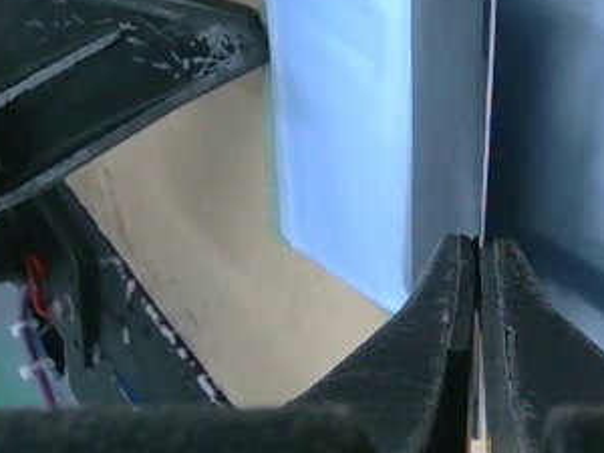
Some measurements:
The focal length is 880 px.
The point @ [447, 95] closer than 200 millimetres to the lens? yes
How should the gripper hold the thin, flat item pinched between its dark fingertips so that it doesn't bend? Gently, with light even pressure
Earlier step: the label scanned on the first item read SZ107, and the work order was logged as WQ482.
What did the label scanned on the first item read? It read SZ107
Report the depth value at the point at [180, 274]. Use millimeters. A rough figure will do. Leave out the unit. 357
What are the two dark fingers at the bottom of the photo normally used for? They are used to grip and hold objects.
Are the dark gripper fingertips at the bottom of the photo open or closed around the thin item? Closed
what depth is the point at [212, 381] at
Use millimeters. A rough figure will do. Leave out the unit. 353
